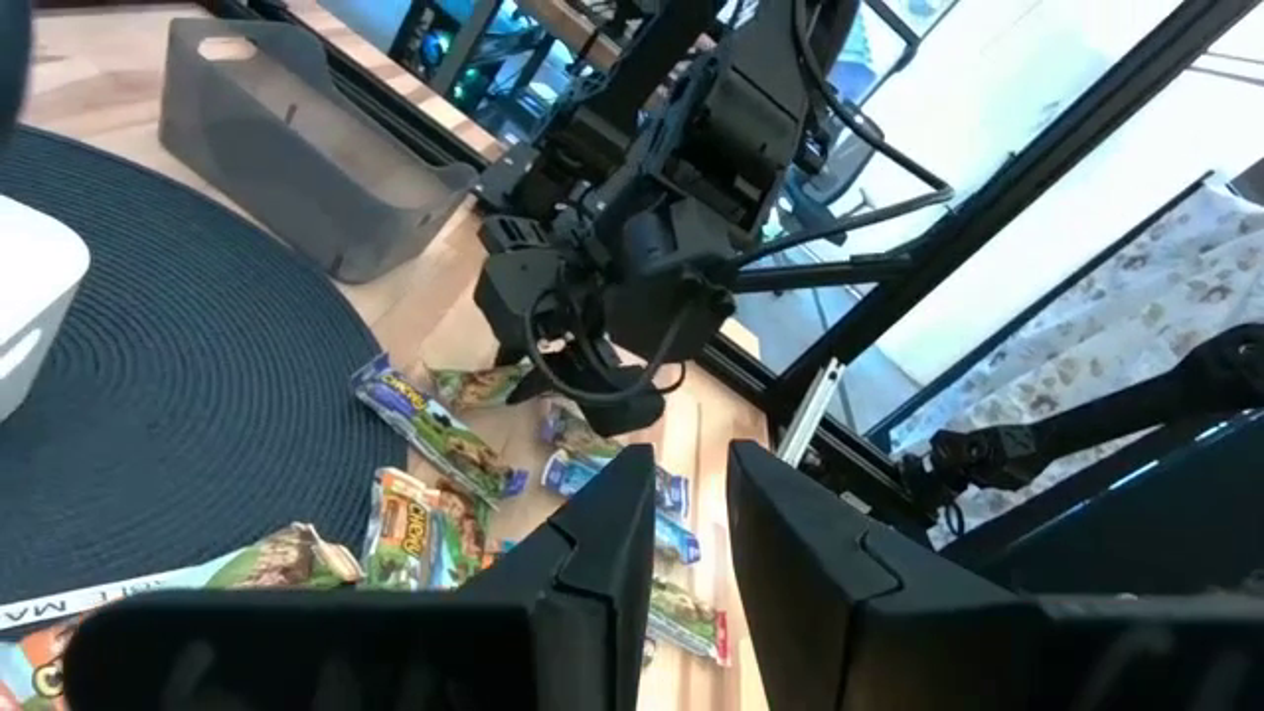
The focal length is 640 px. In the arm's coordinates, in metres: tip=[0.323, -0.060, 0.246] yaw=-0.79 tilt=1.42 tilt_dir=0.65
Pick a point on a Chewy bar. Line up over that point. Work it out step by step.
Chewy bar: at (437, 433)
Going straight down, the gripper lands: below the image
Gap right in the image ≈ 0.003 m
Gap up in the image ≈ 0.240 m
Image right, in the arm's axes = (cos(yaw), sin(yaw)) = (cos(-0.79), sin(-0.79)) = (0.704, -0.710)
Image up, in the arm's axes = (-sin(yaw), cos(yaw)) = (0.710, 0.704)
Move = gap right × image right + gap up × image up = 0.003 × (0.704, -0.710) + 0.240 × (0.710, 0.704) = (0.173, 0.167) m
Target = tip + move = (0.323, -0.060) + (0.173, 0.167) = (0.496, 0.107) m
Length of the move = √(0.173² + 0.167²) = 0.240 m
Already lined up (within 0.02 m)? 0.240 ≥ 0.02, so no
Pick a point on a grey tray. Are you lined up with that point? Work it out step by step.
Grey tray: at (265, 129)
Going straight down, the gripper lands: below the image
Gap right in the image ≈ -0.194 m
Gap up in the image ≈ 0.360 m
Image right, in the arm's axes = (cos(yaw), sin(yaw)) = (cos(-0.79), sin(-0.79)) = (0.704, -0.710)
Image up, in the arm's axes = (-sin(yaw), cos(yaw)) = (0.710, 0.704)
Move = gap right × image right + gap up × image up = -0.194 × (0.704, -0.710) + 0.360 × (0.710, 0.704) = (0.119, 0.391) m
Target = tip + move = (0.323, -0.060) + (0.119, 0.391) = (0.442, 0.331) m
Length of the move = √(0.119² + 0.391²) = 0.409 m
Lined up (within 0.02 m)? 0.409 ≥ 0.02, so no
